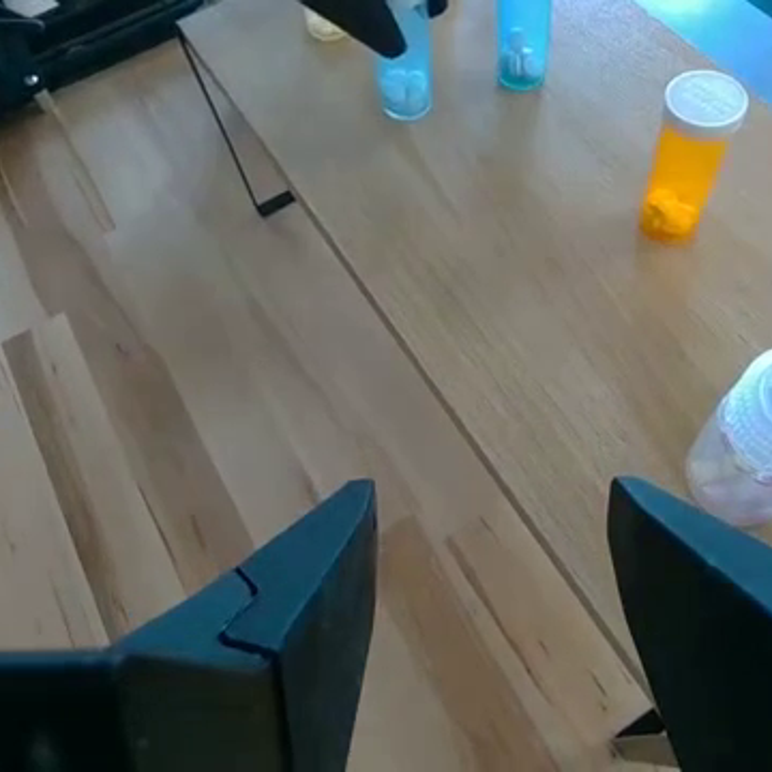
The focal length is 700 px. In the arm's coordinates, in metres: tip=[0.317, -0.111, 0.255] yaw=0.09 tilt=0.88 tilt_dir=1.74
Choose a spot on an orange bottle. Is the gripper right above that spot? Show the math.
Orange bottle: at (693, 157)
Going straight down, the gripper lands at: (513, 694)
Error right in the image ~ 0.068 m
Error up in the image ~ 0.146 m
Image right, in the arm's axes = (cos(yaw), sin(yaw)) = (cos(0.09), sin(0.09)) = (0.996, 0.090)
Image up, in the arm's axes = (-sin(yaw), cos(yaw)) = (-0.090, 0.996)
Move = error right * image right + error up * image up = 0.068 * (0.996, 0.090) + 0.146 * (-0.090, 0.996) = (0.055, 0.152) m
New position = tip + move = (0.317, -0.111) + (0.055, 0.152) = (0.372, 0.041) m
Length of the move = sqrt(0.055**2 + 0.152**2) = 0.162 m
Lined up (within 0.02 m)? 0.162 >= 0.02, so no
